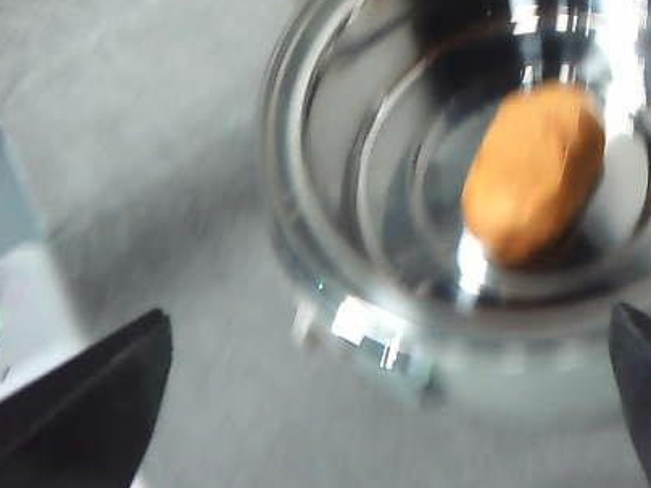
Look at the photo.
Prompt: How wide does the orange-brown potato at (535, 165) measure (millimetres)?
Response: ~56 millimetres.

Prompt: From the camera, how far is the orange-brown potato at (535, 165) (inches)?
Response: ~13.1 inches.

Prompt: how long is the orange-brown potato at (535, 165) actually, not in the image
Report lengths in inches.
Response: ~3.6 inches.

